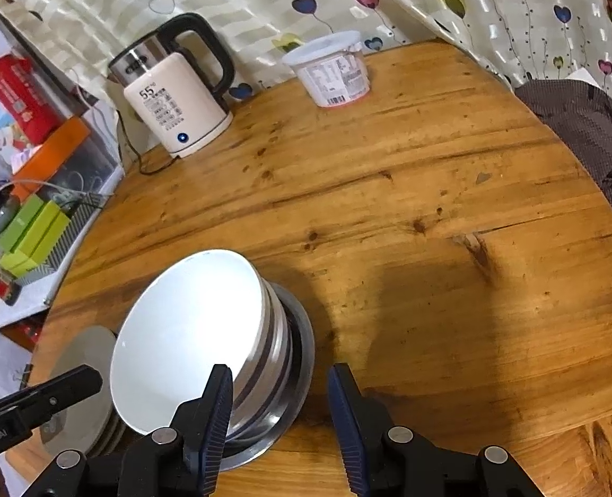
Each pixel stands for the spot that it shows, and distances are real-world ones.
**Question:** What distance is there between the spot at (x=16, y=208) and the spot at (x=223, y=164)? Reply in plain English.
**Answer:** The real-world distance between the spot at (x=16, y=208) and the spot at (x=223, y=164) is approximately 57.8cm.

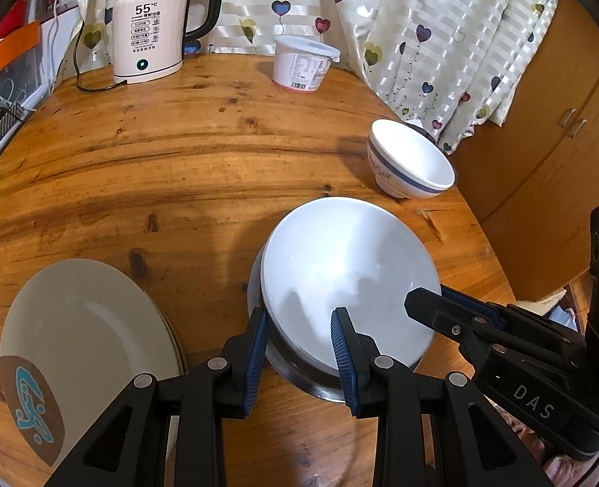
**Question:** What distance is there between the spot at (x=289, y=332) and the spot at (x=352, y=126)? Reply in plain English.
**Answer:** The real-world distance between the spot at (x=289, y=332) and the spot at (x=352, y=126) is approximately 34.4cm.

